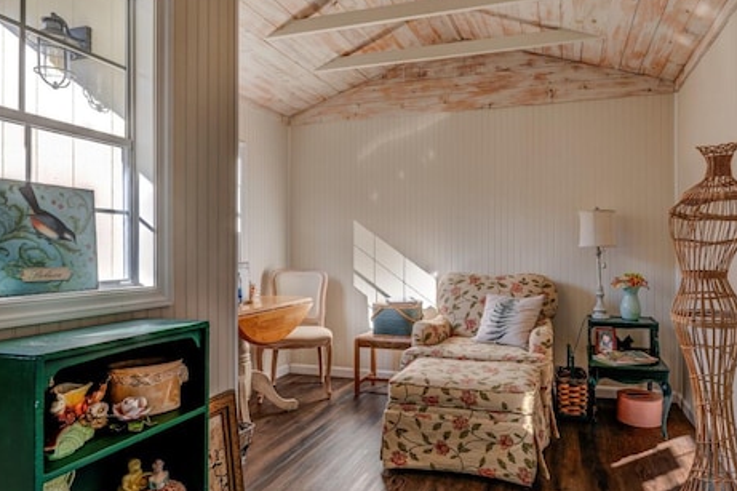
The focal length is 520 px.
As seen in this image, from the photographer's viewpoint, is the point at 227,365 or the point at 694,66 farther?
the point at 694,66

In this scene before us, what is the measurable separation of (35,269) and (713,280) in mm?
2397

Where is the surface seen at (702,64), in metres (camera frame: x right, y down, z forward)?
(2.03, -1.10, 3.03)

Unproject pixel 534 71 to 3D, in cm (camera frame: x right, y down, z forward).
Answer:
(133, -139, 405)

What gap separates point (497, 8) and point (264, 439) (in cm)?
314

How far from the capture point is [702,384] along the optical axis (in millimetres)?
2088

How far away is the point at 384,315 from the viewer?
4.08 meters

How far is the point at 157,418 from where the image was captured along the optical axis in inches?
61.3

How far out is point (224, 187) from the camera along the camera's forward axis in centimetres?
213

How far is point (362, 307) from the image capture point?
4610 millimetres

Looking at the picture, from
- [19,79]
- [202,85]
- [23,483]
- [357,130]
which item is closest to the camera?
[23,483]

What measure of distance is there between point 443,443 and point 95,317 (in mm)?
1782

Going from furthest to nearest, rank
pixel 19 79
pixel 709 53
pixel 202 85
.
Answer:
1. pixel 709 53
2. pixel 202 85
3. pixel 19 79

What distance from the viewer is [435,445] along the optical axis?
8.68ft

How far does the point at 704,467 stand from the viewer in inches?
82.4

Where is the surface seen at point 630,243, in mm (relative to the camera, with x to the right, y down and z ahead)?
(1982, -11, 3801)

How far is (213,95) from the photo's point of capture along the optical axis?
206cm

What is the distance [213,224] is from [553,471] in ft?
6.96

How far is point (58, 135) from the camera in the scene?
161 cm

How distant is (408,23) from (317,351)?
9.19 feet

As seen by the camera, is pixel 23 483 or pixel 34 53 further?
pixel 34 53

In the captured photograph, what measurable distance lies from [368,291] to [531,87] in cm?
218

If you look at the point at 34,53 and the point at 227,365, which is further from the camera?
the point at 227,365
